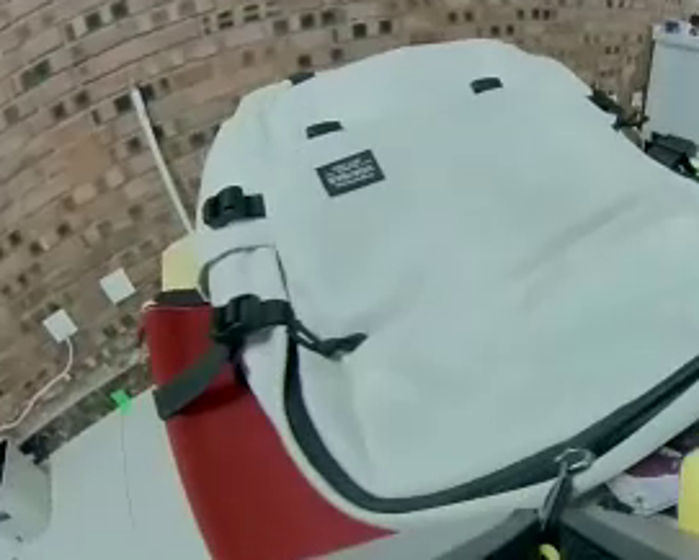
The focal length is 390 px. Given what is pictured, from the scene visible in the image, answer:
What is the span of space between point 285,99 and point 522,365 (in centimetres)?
34.3

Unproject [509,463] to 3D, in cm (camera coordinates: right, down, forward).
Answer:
(5.3, 6.7, 12.4)

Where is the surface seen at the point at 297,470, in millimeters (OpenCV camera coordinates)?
(-34, 104, 217)

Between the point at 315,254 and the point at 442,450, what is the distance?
0.537 ft

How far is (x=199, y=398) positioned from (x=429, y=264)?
18.1 cm

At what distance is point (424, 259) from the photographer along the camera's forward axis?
247mm

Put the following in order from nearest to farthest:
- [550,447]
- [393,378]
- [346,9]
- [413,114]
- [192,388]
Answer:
[550,447] < [393,378] < [192,388] < [413,114] < [346,9]

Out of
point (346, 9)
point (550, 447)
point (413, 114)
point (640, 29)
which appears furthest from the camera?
point (640, 29)

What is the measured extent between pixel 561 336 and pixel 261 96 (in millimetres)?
373

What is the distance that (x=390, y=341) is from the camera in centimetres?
21.4

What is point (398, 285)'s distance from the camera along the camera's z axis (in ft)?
0.801

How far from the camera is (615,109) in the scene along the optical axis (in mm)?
305

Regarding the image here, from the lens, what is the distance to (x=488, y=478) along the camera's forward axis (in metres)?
0.124

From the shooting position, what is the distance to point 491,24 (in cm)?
135.1

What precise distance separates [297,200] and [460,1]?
4.665 ft

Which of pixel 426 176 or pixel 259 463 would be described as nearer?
pixel 259 463

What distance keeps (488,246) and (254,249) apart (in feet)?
0.582

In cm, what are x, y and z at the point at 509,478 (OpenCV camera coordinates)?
(5.3, 7.3, 12.3)

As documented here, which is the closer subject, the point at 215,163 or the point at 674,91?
the point at 215,163

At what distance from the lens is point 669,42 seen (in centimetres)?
148.4

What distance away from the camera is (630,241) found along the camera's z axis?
0.195 m

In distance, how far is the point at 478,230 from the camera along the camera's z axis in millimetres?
245

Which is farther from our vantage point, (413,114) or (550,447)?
(413,114)
